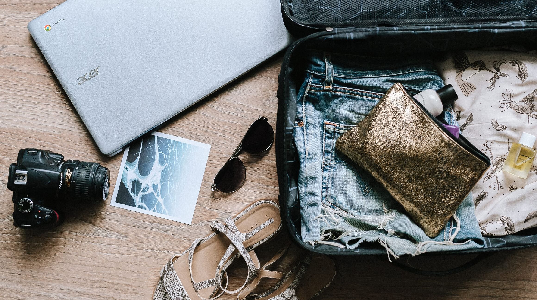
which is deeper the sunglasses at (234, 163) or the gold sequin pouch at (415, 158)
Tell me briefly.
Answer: My answer is the sunglasses.
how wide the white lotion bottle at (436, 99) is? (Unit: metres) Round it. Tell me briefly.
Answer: Just about 0.04 metres.
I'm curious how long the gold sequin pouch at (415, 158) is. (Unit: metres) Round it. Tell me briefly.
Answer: I'd guess 0.18 metres.
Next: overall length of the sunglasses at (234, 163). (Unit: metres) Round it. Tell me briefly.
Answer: Roughly 0.14 metres at its longest.
